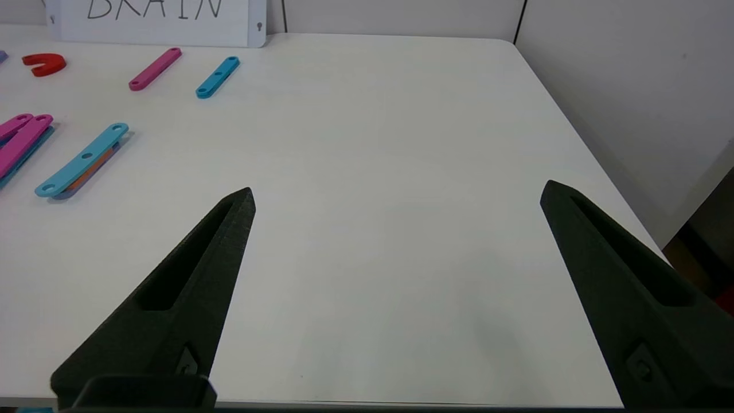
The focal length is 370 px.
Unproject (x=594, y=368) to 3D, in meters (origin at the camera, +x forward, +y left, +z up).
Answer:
(0.220, -0.134, -0.093)

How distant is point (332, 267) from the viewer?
0.900 feet

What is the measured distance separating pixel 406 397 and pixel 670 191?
0.387m

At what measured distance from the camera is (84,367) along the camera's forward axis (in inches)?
2.65

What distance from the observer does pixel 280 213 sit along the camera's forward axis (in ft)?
1.036

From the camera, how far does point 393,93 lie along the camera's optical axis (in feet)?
1.588

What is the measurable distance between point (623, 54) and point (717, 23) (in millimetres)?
104

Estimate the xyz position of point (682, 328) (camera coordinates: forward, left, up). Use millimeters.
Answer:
(73, -62, -23)

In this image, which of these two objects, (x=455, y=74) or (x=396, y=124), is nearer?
(x=396, y=124)

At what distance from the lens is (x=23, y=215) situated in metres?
0.310

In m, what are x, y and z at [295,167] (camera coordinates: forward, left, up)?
(0.363, 0.073, 0.042)

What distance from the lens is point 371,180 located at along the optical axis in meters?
0.351

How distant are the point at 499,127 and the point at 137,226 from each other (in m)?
0.377

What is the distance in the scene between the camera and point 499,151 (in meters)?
0.392

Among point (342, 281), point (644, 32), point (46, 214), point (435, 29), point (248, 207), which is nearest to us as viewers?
point (248, 207)

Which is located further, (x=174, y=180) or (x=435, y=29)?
(x=435, y=29)

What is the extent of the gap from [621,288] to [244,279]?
9.18 inches

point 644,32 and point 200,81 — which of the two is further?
point 200,81

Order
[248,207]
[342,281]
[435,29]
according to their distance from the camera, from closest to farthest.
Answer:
[248,207] < [342,281] < [435,29]

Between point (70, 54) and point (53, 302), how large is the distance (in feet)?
1.602

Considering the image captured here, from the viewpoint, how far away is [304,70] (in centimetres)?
52.8

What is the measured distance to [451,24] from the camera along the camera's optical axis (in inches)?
24.87

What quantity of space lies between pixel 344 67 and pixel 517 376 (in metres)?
0.462
